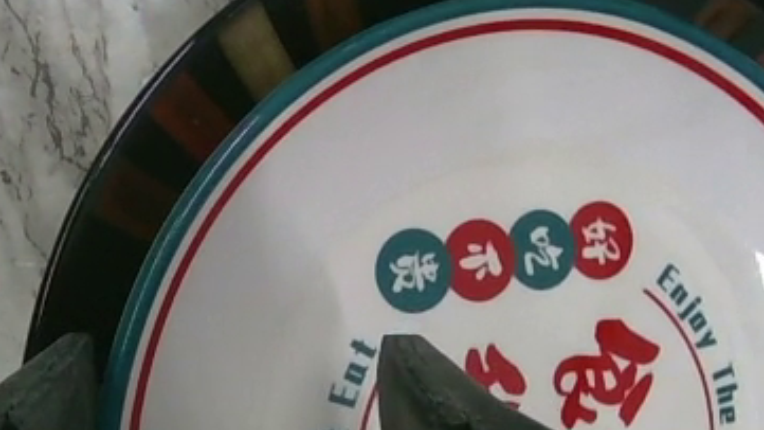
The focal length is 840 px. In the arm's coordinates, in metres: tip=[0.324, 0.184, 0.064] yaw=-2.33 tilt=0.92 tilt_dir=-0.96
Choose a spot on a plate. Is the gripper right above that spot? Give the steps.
Plate: pixel (553, 183)
Going straight down, the gripper lands at: (228, 342)
Offset right in the image ≈ 0.075 m
Offset up in the image ≈ 0.031 m
Image right, in the arm's axes = (cos(yaw), sin(yaw)) = (cos(-2.33), sin(-2.33)) = (-0.688, -0.725)
Image up, in the arm's axes = (-sin(yaw), cos(yaw)) = (0.725, -0.688)
Move = offset right · image right + offset up · image up = 0.075 · (-0.688, -0.725) + 0.031 · (0.725, -0.688) = (-0.029, -0.076) m
Goal = tip + move = (0.324, 0.184) + (-0.029, -0.076) = (0.295, 0.108) m
Length of the move = √((-0.029)² + (-0.076)²) = 0.081 m
Lined up (within 0.02 m)? 0.081 ≥ 0.02, so no
